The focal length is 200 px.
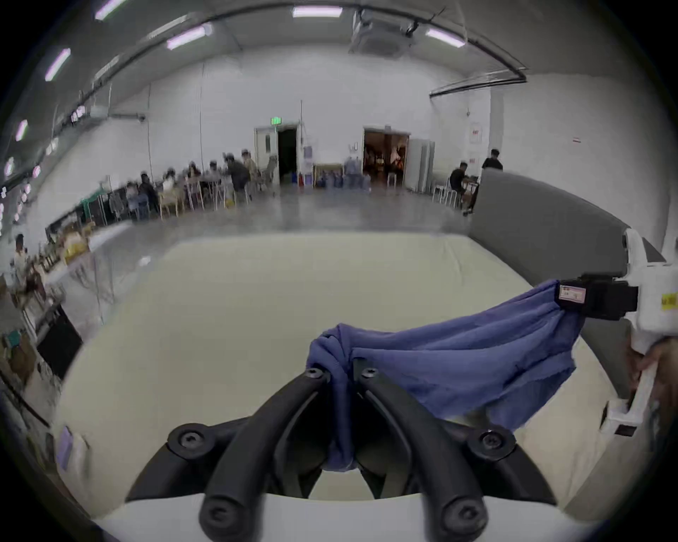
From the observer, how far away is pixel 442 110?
202.90 inches

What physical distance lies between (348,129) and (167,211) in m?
5.832

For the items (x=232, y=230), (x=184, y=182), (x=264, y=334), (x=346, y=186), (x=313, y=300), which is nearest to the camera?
(x=264, y=334)

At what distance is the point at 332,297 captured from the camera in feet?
2.088

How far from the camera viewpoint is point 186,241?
3.399 ft

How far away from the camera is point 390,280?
2.386ft

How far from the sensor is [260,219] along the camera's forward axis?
3083 mm

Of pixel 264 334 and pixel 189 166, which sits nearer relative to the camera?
pixel 264 334

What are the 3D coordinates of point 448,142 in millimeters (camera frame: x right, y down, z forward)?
(4125, -4879, 5853)

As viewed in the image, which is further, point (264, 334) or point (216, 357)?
point (264, 334)

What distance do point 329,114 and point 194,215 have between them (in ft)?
16.278

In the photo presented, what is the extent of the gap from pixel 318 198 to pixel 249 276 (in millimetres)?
4168

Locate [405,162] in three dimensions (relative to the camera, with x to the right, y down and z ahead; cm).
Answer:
(231.8, -386.4, 617.5)

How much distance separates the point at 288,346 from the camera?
0.465 metres

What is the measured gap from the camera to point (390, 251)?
3.079ft

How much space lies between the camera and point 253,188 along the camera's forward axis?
4491 millimetres

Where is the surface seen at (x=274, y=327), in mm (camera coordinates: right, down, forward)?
(-177, 151, 517)

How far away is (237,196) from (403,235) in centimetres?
454.5

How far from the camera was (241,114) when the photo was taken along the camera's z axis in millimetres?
4603

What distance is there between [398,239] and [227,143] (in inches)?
270.80

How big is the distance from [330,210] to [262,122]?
14.480 ft

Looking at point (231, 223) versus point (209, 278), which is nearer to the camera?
point (209, 278)

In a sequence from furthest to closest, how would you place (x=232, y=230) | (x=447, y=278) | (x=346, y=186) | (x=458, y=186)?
(x=346, y=186)
(x=458, y=186)
(x=232, y=230)
(x=447, y=278)
